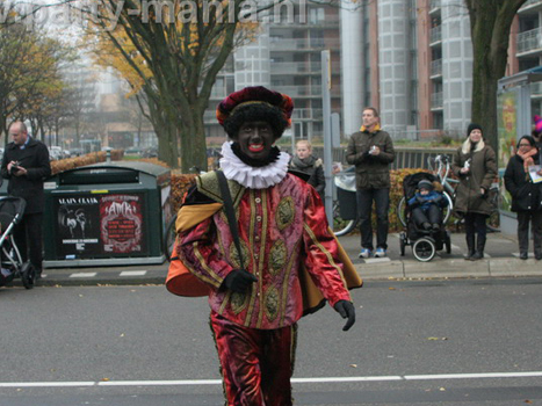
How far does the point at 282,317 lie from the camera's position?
4.21m

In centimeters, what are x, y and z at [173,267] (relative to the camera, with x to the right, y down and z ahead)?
(-45, 30, 437)

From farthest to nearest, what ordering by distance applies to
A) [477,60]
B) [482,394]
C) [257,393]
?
[477,60], [482,394], [257,393]

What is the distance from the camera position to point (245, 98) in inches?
168

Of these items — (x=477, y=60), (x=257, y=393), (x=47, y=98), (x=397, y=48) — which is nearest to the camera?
(x=257, y=393)

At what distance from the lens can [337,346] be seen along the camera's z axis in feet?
25.1

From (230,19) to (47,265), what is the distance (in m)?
10.9

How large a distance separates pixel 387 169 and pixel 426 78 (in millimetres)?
61552

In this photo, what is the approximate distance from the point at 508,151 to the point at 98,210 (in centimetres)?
637

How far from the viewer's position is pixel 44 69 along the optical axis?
49.0 meters

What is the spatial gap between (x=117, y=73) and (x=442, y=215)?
48.3m

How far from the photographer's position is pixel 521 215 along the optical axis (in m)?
11.7

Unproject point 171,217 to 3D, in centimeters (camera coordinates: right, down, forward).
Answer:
(-146, 21, 1390)

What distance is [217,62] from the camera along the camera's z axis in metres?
24.3

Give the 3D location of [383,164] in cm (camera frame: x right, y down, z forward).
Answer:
(141, -49, 1190)

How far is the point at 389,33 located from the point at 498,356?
70.1m

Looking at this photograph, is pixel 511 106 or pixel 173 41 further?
pixel 173 41

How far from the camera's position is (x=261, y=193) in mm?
4259

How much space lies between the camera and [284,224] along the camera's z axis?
13.9ft

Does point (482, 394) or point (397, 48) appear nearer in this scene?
point (482, 394)

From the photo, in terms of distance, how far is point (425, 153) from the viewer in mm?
42476

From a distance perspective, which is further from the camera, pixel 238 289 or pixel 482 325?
pixel 482 325

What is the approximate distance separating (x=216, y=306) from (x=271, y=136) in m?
0.80
